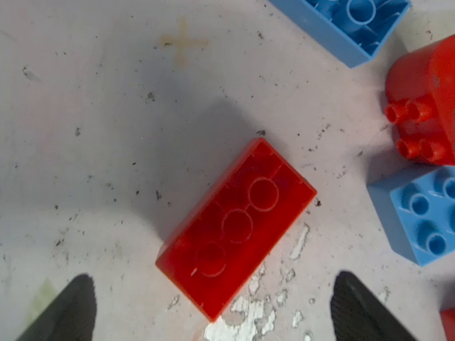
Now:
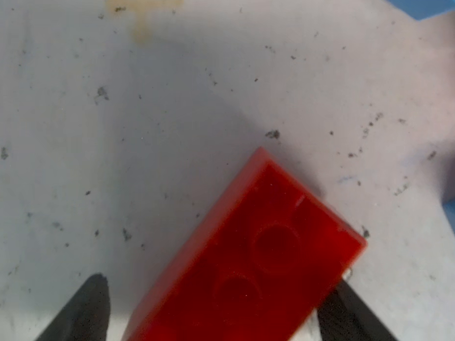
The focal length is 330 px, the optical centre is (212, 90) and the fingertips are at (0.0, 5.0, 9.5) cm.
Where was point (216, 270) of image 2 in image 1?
[224, 207]
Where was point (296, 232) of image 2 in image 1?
[276, 185]
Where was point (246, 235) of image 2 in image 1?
[245, 185]
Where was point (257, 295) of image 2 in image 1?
[250, 223]
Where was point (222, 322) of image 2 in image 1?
[227, 240]
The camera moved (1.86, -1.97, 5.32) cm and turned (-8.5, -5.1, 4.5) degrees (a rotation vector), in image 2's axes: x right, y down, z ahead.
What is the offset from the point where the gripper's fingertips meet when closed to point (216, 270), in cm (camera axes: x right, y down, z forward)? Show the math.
In image 1: (224, 207)
Lens distortion: small
With the camera's turn undone = (224, 207) rotated by (8.5, 5.1, -4.5) degrees = (260, 153)
Parallax in y = 153 - 270 = -117 px
Pixels from centre = 153 - 90 = 63 px
Depth = (focal length · move down - pixels from centre · move ahead) / parallax = (330 · (-1.97) - 63 · 5.32) / (-117) = (-650.1 - 335.16) / (-117) = -985.26 / (-117) = 8.4 cm
Right of the camera ≈ 0.1 cm
Down from the camera ≈ 4.3 cm
Offset = (right, down, depth) - fingertips = (0.1, 4.3, 8.4) - (0.0, 5.0, 9.5) = (0.1, -0.7, -1.1) cm
Between the fingers? maybe
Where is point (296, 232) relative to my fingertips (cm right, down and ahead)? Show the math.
In image 1: (276, 185)
Lens distortion: small
With the camera's turn undone = (276, 185) rotated by (8.5, 5.1, -4.5) degrees = (310, 129)
Parallax in y = 129 - 232 = -103 px
Pixels from centre = 129 - 90 = 39 px
Depth = (focal length · move down - pixels from centre · move ahead) / parallax = (330 · (-1.97) - 39 · 5.32) / (-103) = (-650.1 - 207.48) / (-103) = -857.58 / (-103) = 8.3 cm
Right of the camera ≈ 2.1 cm
Down from the camera ≈ 3.3 cm
Offset = (right, down, depth) - fingertips = (2.1, 3.3, 8.3) - (0.0, 5.0, 9.5) = (2.1, -1.7, -1.2) cm
Between the fingers? no
